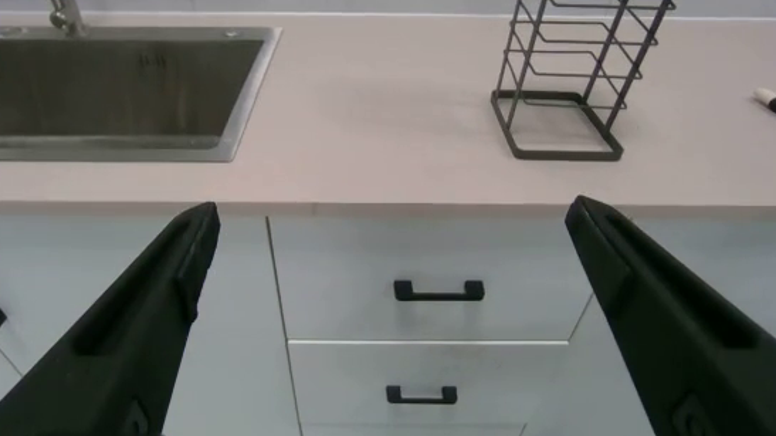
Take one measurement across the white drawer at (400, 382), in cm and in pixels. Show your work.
True size ≈ 36.6 cm
Edge pixels: (294, 382), (548, 383)
Size in the image = √((548 − 294)² + (383 − 382)²) = 254 px
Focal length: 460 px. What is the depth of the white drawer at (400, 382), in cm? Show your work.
Depth = focal length × true size / size in the image = 460 × 36.6 / 254 = 66.3 cm
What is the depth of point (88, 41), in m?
0.751
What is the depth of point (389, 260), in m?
0.486
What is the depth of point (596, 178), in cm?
44.6
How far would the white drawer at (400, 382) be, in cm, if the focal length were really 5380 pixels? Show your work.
Depth = focal length × true size / size in the image = 5380 × 36.6 / 254 = 775.2 cm
